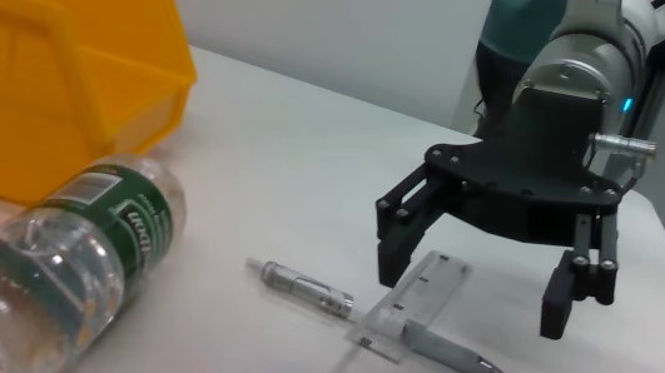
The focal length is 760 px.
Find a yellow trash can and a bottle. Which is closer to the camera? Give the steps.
Yellow trash can: at (74, 86), depth ≈ 39.6 cm
Bottle: at (74, 255), depth ≈ 30.4 cm
Depths: 30.4 < 39.6
Closer: bottle
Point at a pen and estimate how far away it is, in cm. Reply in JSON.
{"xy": [299, 284], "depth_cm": 41.4}
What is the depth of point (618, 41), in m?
0.425
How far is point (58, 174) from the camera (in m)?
0.414
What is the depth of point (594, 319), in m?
0.490
